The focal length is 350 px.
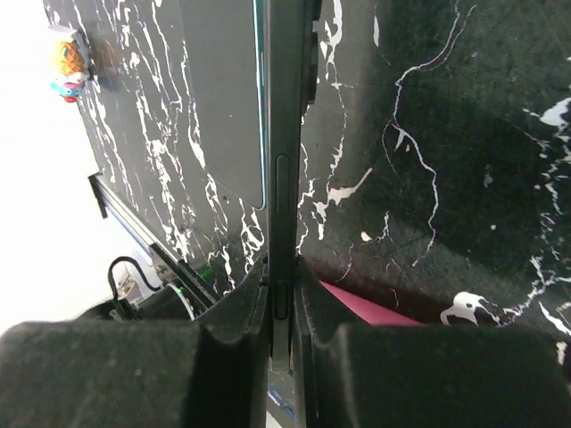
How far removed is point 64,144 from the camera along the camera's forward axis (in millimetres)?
546

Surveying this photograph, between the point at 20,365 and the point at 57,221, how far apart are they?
2.241 feet

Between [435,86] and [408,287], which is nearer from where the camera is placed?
[435,86]

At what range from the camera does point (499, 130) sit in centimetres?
11.5

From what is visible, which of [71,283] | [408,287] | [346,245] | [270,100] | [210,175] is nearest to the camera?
[270,100]

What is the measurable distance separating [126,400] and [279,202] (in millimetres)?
67

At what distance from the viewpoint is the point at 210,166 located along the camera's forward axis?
269 mm

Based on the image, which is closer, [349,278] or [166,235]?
[349,278]

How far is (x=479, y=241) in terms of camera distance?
5.37 inches

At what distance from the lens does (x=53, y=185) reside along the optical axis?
56.8 cm

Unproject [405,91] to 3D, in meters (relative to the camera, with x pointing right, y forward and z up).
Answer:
(0.046, 0.133, 0.048)

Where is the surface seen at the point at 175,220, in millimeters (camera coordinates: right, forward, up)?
(-123, 390, -3)

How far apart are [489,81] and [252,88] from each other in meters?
0.119

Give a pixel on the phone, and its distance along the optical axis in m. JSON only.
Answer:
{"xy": [277, 169], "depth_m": 0.088}

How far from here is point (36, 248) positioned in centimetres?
60.1

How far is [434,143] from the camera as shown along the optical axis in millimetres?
133

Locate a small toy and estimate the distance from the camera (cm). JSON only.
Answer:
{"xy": [67, 62], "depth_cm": 36.1}

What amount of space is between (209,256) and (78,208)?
15.44 inches

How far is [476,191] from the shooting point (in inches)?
5.07
